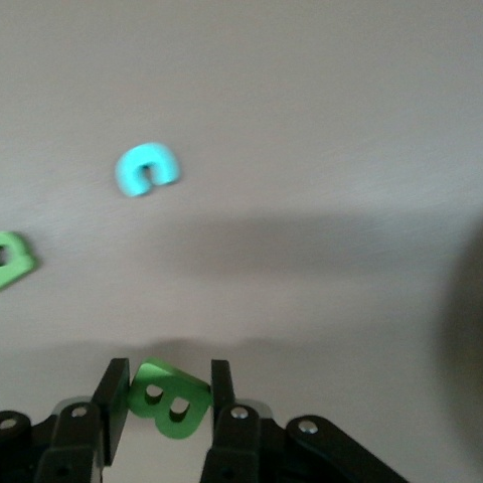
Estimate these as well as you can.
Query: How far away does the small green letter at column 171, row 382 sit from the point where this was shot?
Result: approximately 5.6 in
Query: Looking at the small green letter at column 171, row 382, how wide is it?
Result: approximately 1.2 in
